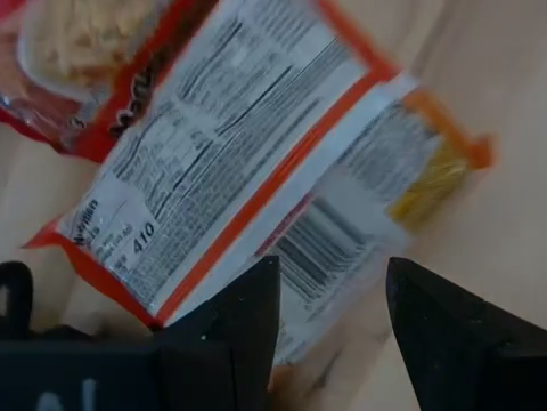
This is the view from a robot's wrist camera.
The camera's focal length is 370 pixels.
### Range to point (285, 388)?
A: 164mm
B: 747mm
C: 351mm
A

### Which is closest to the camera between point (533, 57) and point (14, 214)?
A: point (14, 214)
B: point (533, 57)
B

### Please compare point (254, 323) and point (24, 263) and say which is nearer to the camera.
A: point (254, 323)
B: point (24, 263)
A

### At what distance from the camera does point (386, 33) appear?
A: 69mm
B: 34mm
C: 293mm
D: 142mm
D

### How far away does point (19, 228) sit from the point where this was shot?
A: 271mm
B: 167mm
B

